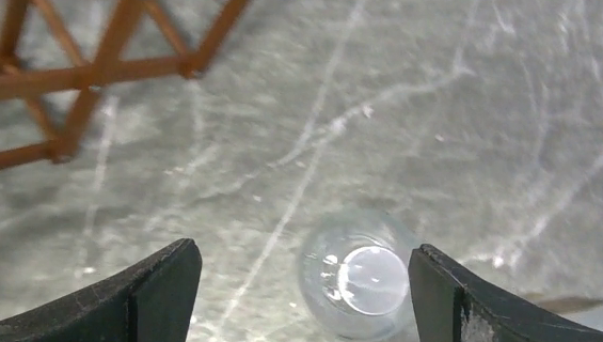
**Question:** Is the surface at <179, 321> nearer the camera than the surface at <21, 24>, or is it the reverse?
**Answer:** surface at <179, 321>

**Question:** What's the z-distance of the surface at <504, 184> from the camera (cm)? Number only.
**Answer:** 45.1

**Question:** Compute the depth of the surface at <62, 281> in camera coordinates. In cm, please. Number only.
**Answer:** 45.3

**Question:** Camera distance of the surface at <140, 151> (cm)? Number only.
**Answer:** 47.5

